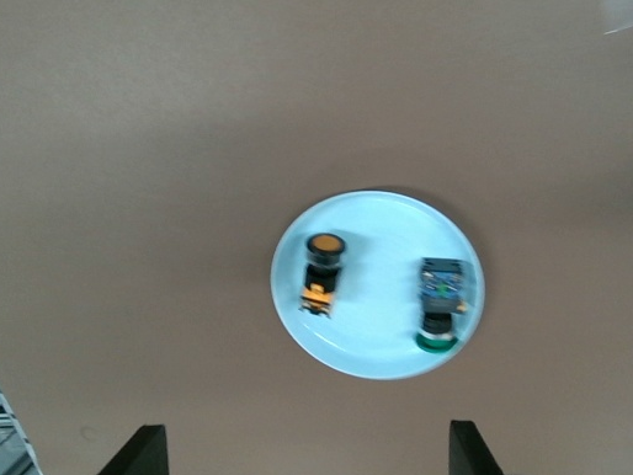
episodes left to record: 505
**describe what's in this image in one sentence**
A wrist or gripper camera looks at a plain brownish surface holding a round light blue dish with two small dark gadgets on it, one with orange parts and one with blue and green parts, and two dark gripper fingers show at the bottom edge.

**distance camera the plate at column 373, row 352
[inches] Roughly is fine. Number only.**
18

**What's the depth to point column 430, row 393 in inches? Roughly is fine. Number only.**
18

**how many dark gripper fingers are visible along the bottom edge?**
Two dark gripper fingers are visible.

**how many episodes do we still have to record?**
There are 505 episodes left to record.

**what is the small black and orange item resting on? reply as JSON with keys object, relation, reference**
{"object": "small black and orange item", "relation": "on", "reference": "light blue plate"}

